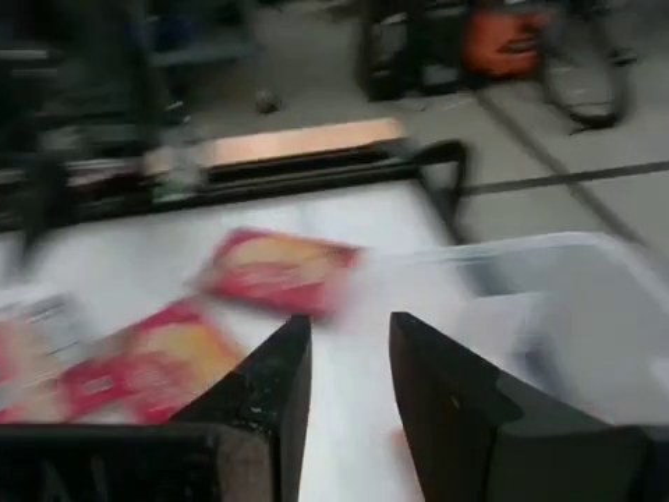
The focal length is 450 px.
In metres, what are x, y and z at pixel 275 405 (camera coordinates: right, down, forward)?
(-0.008, 0.021, 0.061)

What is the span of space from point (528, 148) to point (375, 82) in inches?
37.11

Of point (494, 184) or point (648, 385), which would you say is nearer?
point (648, 385)

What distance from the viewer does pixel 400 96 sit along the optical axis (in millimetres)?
2477

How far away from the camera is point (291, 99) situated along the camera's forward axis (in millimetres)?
2552

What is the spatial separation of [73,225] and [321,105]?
2100 millimetres

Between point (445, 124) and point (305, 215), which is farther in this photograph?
point (445, 124)

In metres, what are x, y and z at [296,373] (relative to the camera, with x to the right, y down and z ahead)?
(-0.006, 0.020, 0.073)

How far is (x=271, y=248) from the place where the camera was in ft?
1.560

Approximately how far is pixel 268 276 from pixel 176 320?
97mm

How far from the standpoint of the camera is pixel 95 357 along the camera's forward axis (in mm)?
377

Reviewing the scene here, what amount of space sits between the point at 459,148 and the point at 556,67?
99.03 inches

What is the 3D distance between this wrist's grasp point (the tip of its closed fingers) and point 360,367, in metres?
0.285

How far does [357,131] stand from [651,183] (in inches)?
65.29

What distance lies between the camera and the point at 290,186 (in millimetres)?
572

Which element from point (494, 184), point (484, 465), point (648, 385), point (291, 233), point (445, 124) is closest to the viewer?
point (484, 465)

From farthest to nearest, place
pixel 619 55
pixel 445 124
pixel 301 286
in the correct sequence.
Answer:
pixel 619 55
pixel 445 124
pixel 301 286

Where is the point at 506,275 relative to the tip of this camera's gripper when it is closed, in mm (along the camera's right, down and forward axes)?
(101, -4, 171)

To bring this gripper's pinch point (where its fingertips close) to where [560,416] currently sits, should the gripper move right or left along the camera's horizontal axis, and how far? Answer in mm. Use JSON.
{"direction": "right", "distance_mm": 27}

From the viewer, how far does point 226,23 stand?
2980mm

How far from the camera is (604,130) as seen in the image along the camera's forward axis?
82.69 inches

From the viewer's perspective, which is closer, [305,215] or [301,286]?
[301,286]

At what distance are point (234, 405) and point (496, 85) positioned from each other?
2.765m

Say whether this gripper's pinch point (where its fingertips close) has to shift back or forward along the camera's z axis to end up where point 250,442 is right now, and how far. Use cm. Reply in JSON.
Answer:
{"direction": "back", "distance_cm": 6.6}

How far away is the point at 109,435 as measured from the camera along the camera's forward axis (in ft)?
0.109

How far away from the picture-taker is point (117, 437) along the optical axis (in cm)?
3.3

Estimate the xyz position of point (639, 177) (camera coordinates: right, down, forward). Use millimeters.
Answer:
(1196, -289, 1841)
